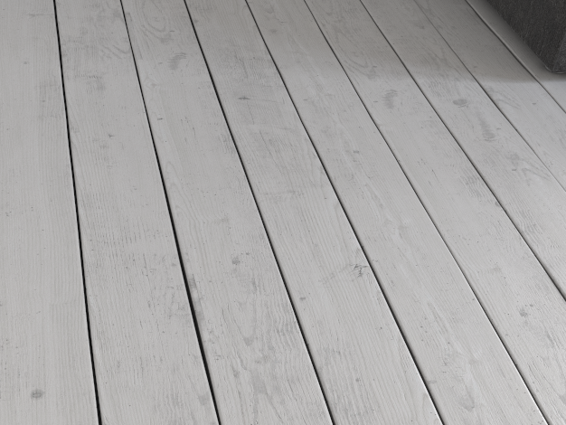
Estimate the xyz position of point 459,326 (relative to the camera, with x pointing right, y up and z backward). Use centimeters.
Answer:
(32, -20, -141)

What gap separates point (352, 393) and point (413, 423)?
0.11 metres

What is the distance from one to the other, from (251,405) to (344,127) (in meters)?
0.83

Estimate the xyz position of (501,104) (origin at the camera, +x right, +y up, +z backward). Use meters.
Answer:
(0.55, 0.27, -2.03)

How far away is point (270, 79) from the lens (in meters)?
2.01

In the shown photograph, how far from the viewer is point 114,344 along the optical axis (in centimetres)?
131

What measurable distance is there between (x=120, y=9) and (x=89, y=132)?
1.91ft

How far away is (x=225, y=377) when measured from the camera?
4.19ft

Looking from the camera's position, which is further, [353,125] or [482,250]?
[353,125]

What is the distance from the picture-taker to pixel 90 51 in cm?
203

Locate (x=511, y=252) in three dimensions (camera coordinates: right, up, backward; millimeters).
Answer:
(456, -80, -1584)

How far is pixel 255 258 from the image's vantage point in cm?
150

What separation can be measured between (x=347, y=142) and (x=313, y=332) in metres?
0.59

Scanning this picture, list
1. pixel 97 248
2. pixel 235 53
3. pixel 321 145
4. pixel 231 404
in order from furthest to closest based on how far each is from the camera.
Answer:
pixel 235 53, pixel 321 145, pixel 97 248, pixel 231 404

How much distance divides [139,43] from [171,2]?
10.0 inches

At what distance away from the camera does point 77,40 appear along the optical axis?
2.06 meters

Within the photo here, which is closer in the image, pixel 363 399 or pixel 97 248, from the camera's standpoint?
pixel 363 399

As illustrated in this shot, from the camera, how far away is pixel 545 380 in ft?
4.38

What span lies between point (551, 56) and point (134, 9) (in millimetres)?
1118

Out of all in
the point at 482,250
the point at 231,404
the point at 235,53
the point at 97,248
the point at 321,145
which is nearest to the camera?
the point at 231,404

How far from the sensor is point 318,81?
202 cm

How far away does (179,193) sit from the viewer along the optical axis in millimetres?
1628

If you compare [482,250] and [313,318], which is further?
[482,250]
